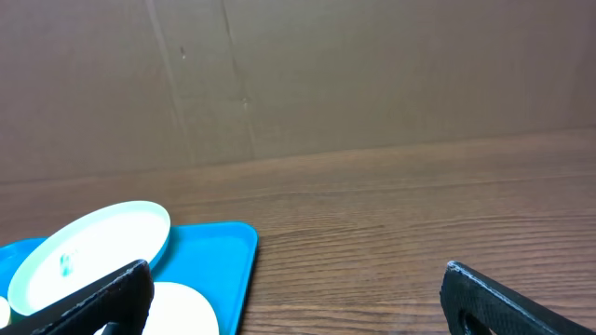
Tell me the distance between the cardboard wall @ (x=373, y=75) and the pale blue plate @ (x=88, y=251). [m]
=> 0.543
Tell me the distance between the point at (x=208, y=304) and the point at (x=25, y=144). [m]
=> 0.709
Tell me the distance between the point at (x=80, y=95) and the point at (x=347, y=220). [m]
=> 0.619
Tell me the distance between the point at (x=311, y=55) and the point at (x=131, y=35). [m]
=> 0.350
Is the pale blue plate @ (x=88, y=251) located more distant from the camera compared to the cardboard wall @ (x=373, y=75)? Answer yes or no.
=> No.
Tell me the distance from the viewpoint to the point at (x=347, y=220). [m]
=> 0.420
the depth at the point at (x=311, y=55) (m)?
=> 0.562
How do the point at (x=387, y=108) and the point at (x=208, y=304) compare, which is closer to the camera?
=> point at (x=208, y=304)
